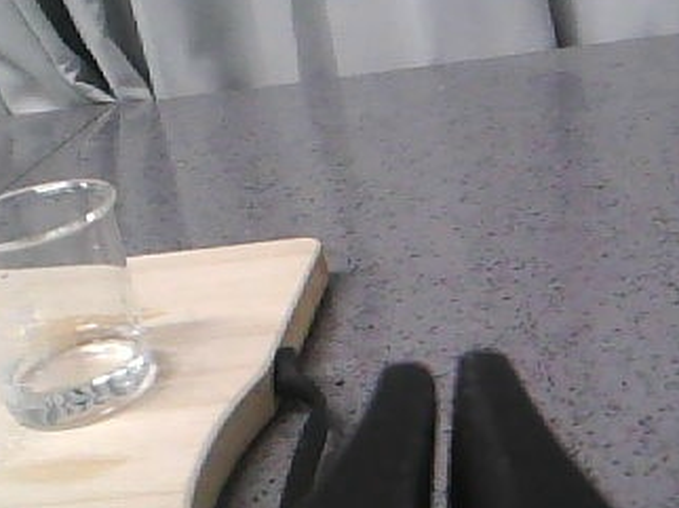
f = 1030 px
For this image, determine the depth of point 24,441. approx. 31.7 centimetres
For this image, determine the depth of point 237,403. approx. 31.3 centimetres
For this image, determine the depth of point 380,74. approx. 71.0 centimetres
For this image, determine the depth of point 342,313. approx. 38.8 centimetres
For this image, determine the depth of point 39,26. approx. 73.0 centimetres
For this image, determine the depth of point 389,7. approx. 71.7 centimetres
